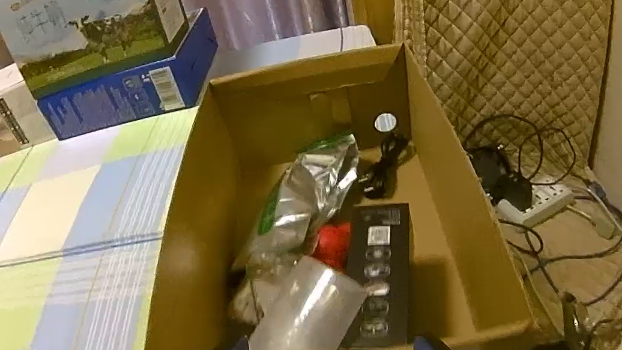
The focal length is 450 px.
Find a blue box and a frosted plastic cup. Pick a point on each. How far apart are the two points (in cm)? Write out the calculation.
Blue box: pixel (163, 85), depth ≈ 62.3 cm
Frosted plastic cup: pixel (317, 305), depth ≈ 26.3 cm
Offset across the image ≈ 36.4 cm
Depth offset = 62.3 - 26.3 = 36.0 cm
Straight-line distance = sqrt(offset across the image^2 + depth offset^2) = sqrt(36.4^2 + 36.0^2) = 51.2 cm
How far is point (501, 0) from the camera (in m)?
0.657
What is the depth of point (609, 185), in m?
0.814
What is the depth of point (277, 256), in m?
0.358
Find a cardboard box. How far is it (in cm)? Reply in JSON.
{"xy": [99, 12], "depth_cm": 52.5}
